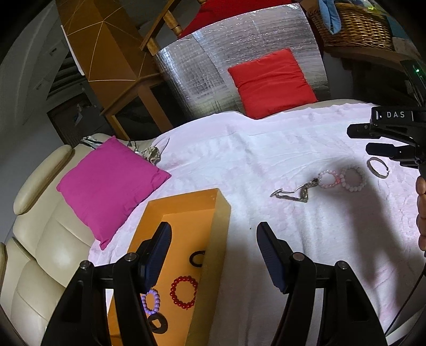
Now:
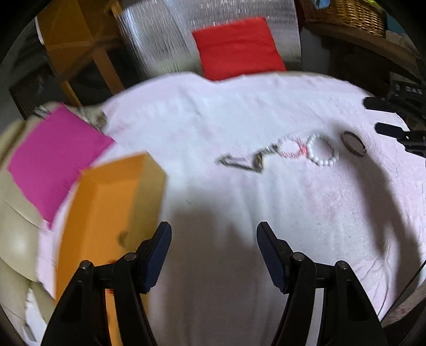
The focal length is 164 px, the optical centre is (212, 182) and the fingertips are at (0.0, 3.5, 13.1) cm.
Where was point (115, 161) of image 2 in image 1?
[183, 194]
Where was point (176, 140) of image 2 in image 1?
[233, 177]
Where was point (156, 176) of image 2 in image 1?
[224, 208]
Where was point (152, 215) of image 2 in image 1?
[223, 241]
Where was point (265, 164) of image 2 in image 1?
[309, 195]
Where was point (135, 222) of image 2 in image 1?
[210, 247]
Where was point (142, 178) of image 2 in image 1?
[215, 210]
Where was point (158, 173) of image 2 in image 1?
[225, 205]
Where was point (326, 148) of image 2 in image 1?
[356, 176]
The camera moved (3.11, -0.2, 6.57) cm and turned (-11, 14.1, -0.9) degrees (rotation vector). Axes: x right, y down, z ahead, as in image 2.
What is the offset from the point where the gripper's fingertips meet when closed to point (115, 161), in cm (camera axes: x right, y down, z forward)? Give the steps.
Same point in image 1: (183, 194)
Lens distortion: too large to triangulate
Depth by eye ≈ 24.4 cm
Right of the camera ≈ -16.7 cm
Down from the camera ≈ -3.6 cm
From the fingertips = (right, down, depth) − fingertips = (-16.7, -3.6, 24.4) − (0.0, 3.5, 13.1) = (-16.7, -7.1, 11.3) cm
If I closed now, would that point be between the fingertips? no
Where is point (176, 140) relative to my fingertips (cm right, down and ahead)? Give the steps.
Same point in image 1: (233, 177)
Lens distortion: too large to triangulate
Depth by eye ≈ 34.5 cm
Right of the camera ≈ -8.0 cm
Down from the camera ≈ -9.3 cm
From the fingertips = (right, down, depth) − fingertips = (-8.0, -9.3, 34.5) − (0.0, 3.5, 13.1) = (-8.0, -12.8, 21.4) cm
If I closed now, would that point be between the fingertips? no
